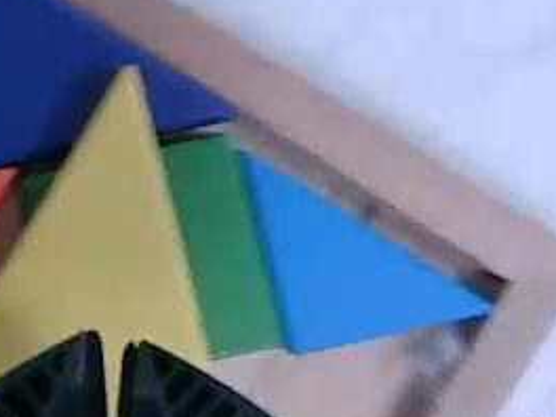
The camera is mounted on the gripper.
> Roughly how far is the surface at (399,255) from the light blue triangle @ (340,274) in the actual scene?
0.011 metres.
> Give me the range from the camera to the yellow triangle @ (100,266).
0.161 metres.
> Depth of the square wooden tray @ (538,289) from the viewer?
0.182 metres.
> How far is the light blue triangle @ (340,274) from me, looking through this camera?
0.170 metres.
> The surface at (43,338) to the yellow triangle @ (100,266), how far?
0.016 metres.
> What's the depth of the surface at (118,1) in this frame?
0.167 metres.
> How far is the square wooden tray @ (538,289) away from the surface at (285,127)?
0.054 metres.
